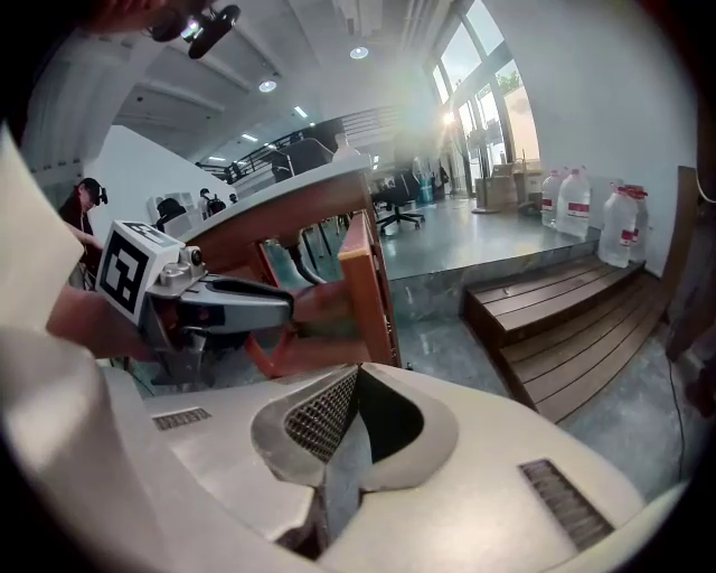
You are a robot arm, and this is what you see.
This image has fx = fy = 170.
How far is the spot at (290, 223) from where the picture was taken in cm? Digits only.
35.0
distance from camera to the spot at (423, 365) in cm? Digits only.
70.2
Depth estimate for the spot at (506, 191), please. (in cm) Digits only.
185.6
